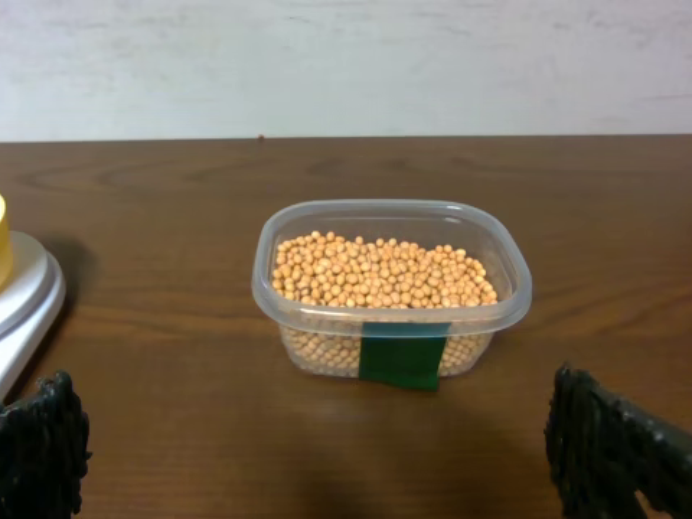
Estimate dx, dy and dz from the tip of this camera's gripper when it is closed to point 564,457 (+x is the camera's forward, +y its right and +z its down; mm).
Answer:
(2, 51, 5)

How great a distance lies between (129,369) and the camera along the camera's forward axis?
301 millimetres

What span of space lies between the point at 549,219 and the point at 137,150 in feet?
1.58

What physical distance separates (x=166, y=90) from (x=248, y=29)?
0.12 metres

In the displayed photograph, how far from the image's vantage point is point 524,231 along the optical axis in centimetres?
43.9

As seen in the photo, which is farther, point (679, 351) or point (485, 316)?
point (679, 351)

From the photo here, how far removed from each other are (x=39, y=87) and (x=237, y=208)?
0.31 m

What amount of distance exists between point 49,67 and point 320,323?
508 millimetres

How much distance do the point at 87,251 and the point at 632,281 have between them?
0.46 meters

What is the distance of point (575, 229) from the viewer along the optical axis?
44.2cm

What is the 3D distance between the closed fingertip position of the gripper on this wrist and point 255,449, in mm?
186

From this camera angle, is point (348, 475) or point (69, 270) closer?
point (348, 475)

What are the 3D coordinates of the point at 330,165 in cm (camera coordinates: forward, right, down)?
(54.1, -1.9, -10.9)

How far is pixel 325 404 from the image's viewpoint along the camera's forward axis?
28.5cm

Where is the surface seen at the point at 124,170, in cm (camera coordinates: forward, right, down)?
(53.0, -26.1, -10.5)

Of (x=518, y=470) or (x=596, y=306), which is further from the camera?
(x=596, y=306)

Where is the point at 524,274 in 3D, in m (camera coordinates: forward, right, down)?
(0.276, 0.101, 0.009)

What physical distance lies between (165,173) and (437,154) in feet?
1.05

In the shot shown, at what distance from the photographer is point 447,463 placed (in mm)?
259

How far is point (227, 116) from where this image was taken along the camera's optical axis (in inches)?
22.67

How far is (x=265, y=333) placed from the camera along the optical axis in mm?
331

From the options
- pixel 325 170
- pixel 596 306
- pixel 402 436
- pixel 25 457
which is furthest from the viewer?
pixel 325 170

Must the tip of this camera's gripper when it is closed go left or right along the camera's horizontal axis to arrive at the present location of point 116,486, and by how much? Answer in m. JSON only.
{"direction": "left", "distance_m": 0.115}

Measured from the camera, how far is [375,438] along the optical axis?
0.27m

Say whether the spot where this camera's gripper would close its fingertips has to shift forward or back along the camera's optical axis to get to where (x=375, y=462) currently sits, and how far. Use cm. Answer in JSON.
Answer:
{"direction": "forward", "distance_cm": 16.3}

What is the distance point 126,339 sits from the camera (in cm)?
32.2

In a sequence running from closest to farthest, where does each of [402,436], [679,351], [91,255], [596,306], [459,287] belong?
1. [402,436]
2. [459,287]
3. [679,351]
4. [596,306]
5. [91,255]
